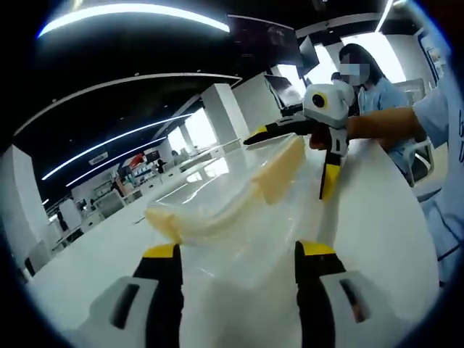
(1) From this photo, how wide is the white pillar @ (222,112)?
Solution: Approximately 100.7 centimetres
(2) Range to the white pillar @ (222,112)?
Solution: Approximately 416.9 centimetres
